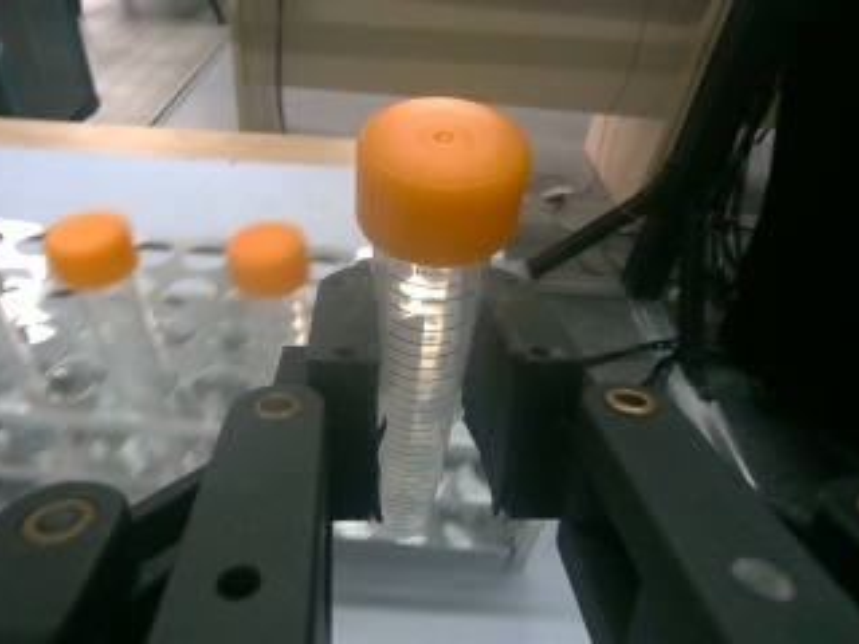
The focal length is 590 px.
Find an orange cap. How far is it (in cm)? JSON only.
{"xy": [267, 250], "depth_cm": 14.7}
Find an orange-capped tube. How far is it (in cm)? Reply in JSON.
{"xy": [444, 148], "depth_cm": 5.9}
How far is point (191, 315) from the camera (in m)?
0.212
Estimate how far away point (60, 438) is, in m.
0.200
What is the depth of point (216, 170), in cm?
45.1
